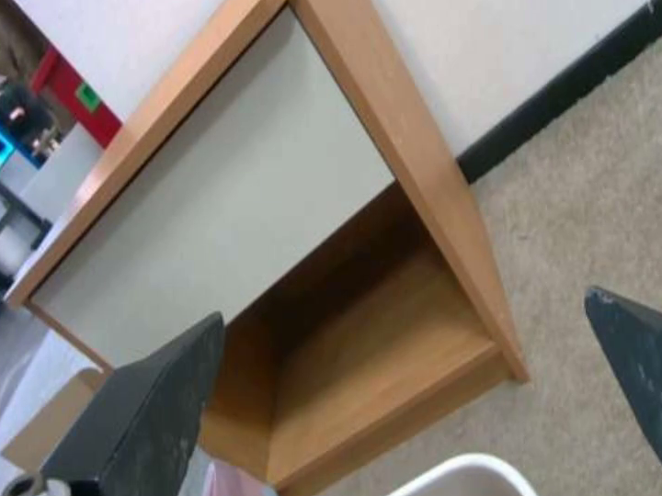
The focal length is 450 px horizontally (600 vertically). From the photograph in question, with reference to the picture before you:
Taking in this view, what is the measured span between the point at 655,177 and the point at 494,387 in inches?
11.94

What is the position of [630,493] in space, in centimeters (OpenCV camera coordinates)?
(28.8, 17.7, 39.5)

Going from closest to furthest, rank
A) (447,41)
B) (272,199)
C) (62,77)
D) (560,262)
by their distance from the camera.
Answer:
1. (272,199)
2. (560,262)
3. (447,41)
4. (62,77)

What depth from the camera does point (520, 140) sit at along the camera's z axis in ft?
2.525

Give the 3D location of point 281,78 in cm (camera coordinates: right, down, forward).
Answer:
(-4.1, -10.8, 39.1)

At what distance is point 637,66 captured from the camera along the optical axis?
0.684m

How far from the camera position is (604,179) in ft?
2.011

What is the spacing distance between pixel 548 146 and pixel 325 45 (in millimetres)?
509

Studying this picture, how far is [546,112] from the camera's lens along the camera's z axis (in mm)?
749

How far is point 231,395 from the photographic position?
0.675 metres

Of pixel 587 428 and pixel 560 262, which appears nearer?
pixel 587 428

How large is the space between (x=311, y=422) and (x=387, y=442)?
0.389 ft

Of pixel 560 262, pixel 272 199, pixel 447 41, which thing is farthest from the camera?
pixel 447 41

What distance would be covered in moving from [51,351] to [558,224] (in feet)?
8.025

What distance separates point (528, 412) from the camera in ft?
1.689

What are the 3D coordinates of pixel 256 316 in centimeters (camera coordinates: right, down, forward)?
(-13.1, 9.2, 80.5)

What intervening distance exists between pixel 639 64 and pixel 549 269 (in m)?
0.325

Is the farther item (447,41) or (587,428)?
(447,41)

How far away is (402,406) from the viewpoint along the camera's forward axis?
57.5 centimetres

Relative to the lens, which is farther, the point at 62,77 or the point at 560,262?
the point at 62,77

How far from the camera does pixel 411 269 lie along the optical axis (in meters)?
0.693

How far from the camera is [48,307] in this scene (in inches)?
19.69

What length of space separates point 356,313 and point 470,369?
22.4 centimetres
